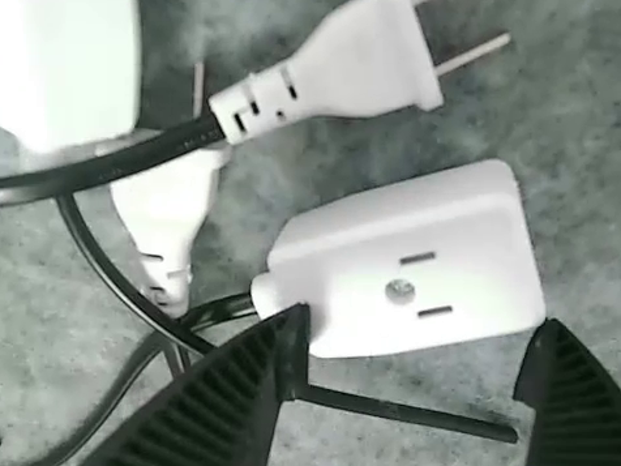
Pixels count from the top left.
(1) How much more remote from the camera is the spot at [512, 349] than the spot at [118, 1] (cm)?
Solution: 4
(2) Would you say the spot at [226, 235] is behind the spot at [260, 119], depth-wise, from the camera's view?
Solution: yes
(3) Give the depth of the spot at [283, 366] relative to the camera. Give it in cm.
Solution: 11
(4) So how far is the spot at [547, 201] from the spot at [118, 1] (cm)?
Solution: 9
